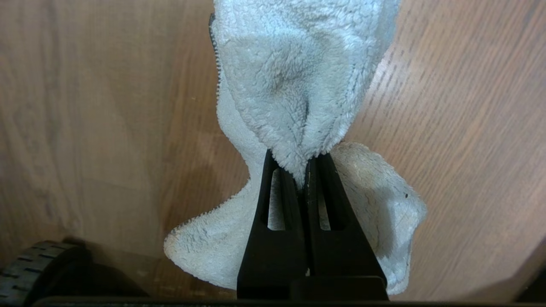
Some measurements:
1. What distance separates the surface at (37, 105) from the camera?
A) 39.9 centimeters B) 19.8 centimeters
A
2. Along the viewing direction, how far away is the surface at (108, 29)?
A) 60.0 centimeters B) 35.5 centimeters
B
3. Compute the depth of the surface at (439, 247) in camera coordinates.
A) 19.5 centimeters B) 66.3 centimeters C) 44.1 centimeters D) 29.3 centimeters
C
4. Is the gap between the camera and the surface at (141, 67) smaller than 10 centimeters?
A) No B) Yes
A
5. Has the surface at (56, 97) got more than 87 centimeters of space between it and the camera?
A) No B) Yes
A
